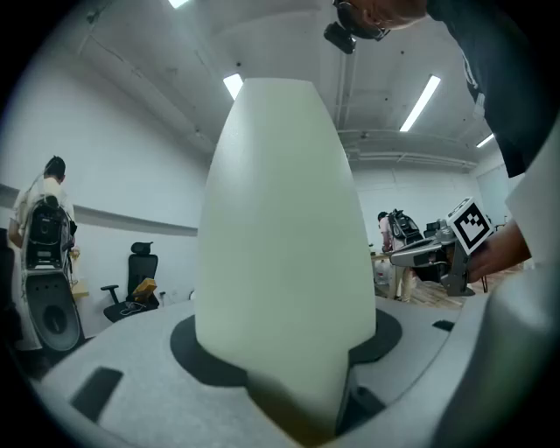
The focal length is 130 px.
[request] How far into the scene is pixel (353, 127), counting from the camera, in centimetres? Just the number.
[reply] 234.3
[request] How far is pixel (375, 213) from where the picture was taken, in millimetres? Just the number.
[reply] 2729
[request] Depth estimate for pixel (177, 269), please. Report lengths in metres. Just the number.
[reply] 1.780
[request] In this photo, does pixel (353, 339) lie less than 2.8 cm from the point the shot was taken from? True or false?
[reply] false
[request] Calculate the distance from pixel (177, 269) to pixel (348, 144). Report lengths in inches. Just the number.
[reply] 163.9
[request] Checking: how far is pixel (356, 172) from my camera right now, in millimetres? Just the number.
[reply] 2898
